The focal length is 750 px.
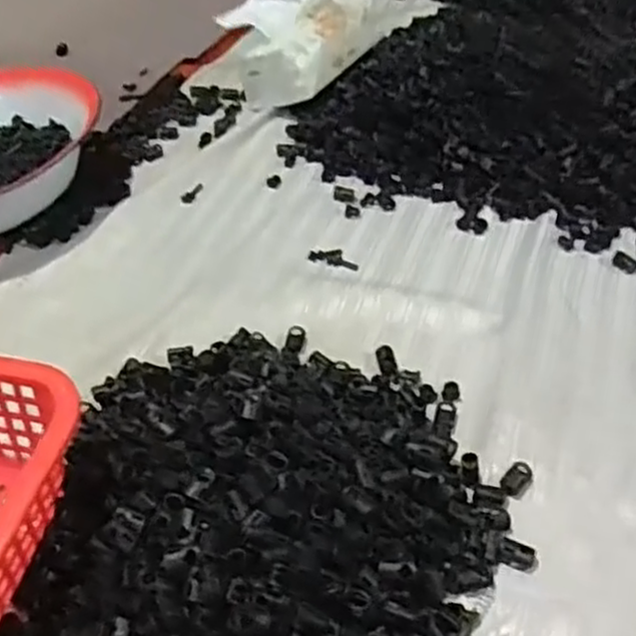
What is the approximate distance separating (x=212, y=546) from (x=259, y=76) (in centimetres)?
55.3

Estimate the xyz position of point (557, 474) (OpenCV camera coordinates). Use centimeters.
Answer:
(14.8, 9.6, 46.1)

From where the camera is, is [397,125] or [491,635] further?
[397,125]

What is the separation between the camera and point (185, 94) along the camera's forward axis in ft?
2.76

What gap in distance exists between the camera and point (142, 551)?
393mm

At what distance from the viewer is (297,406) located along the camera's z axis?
46.4 centimetres

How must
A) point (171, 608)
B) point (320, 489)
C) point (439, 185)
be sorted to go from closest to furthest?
point (171, 608), point (320, 489), point (439, 185)

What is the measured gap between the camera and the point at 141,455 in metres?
0.44

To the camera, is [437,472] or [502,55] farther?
[502,55]

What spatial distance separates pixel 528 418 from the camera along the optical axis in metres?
0.49

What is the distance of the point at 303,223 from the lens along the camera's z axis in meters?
0.67

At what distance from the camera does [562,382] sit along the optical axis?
513 mm

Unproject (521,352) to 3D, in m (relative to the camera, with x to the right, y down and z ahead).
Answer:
(0.143, 0.024, 0.530)

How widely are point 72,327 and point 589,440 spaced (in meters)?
0.38

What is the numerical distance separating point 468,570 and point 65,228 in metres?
0.46

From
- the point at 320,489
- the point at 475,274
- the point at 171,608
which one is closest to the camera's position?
the point at 171,608

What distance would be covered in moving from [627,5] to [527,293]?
0.56 m

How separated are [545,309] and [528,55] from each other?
0.30m

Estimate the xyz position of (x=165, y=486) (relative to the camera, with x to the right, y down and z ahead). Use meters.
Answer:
(-0.085, 0.094, 0.415)

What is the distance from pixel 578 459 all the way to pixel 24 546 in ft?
1.10

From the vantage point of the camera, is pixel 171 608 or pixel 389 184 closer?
pixel 171 608

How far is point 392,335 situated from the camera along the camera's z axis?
0.56 meters

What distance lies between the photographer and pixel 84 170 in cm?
72.2
